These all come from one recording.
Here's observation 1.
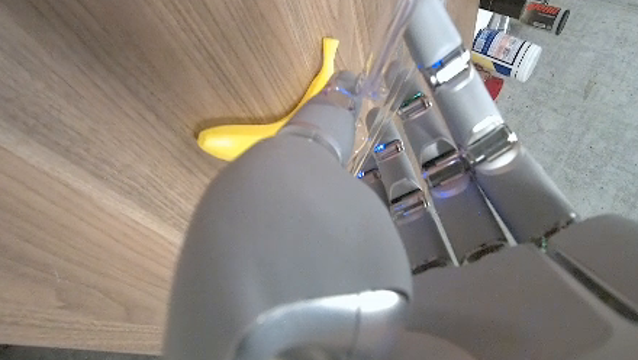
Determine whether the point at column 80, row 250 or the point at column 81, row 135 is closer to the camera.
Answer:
The point at column 81, row 135.
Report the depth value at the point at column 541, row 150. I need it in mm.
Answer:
Approximately 1034 mm.
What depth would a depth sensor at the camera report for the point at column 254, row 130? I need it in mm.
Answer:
Approximately 301 mm.
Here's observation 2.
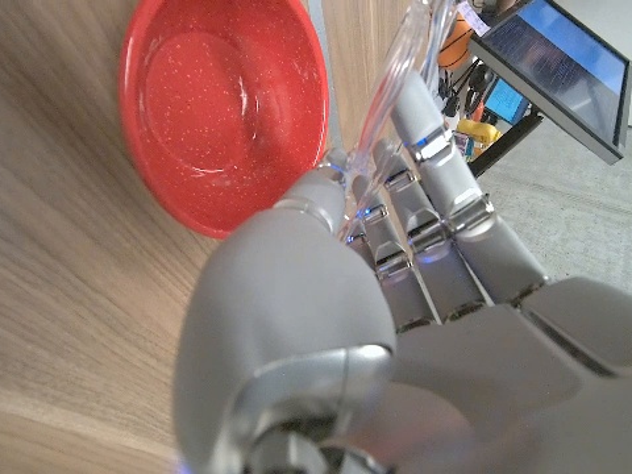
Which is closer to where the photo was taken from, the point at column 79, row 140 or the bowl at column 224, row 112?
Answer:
The point at column 79, row 140.
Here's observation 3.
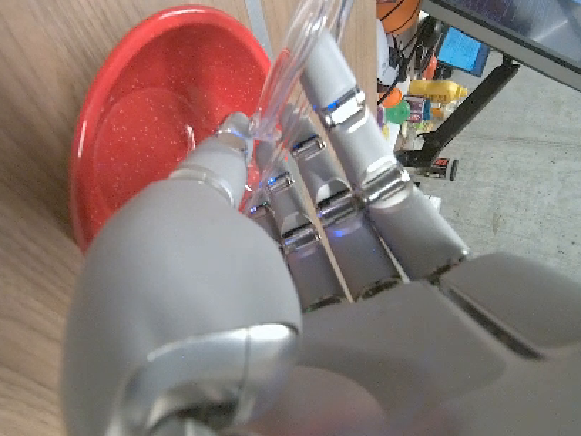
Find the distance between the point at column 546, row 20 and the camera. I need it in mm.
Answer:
Approximately 653 mm.
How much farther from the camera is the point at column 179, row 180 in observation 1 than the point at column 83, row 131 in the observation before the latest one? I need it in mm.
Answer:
101 mm.
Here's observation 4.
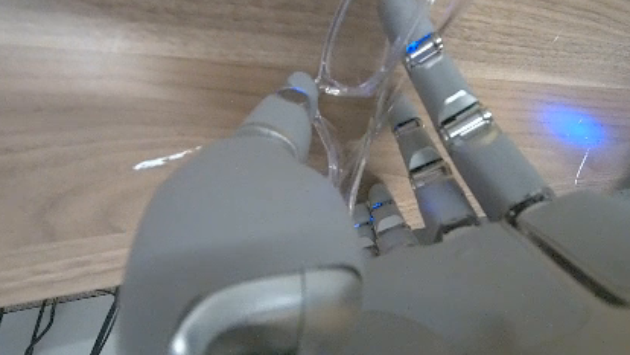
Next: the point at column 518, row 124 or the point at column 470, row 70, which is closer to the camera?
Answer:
The point at column 470, row 70.
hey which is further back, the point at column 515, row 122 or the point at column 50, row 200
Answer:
The point at column 515, row 122.
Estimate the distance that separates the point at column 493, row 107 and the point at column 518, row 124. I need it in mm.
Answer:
Approximately 35 mm.
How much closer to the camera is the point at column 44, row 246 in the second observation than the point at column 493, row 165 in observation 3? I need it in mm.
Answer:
1306 mm.
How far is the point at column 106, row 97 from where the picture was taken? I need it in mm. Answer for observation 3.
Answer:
Approximately 122 mm.
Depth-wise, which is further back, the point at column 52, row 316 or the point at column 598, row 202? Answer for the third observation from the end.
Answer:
The point at column 598, row 202.
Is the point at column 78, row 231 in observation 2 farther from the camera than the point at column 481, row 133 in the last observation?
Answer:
Yes.
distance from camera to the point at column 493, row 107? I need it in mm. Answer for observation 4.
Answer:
Approximately 223 mm.
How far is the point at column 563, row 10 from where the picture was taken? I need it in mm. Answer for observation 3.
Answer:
Approximately 708 mm.
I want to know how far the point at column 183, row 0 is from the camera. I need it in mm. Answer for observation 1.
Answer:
Approximately 229 mm.
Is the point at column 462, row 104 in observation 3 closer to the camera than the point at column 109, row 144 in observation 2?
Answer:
No.
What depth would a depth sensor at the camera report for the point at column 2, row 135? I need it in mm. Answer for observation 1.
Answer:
Approximately 198 mm.
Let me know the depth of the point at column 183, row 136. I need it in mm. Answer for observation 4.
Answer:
Approximately 150 mm.
